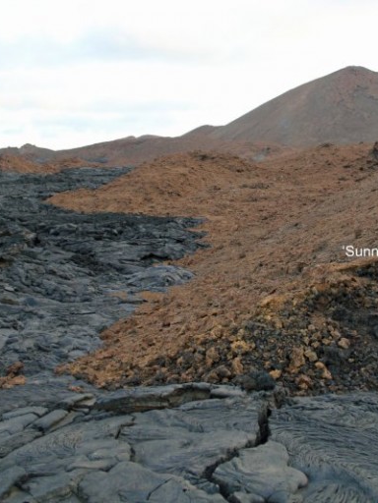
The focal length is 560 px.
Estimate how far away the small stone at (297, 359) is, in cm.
386.9
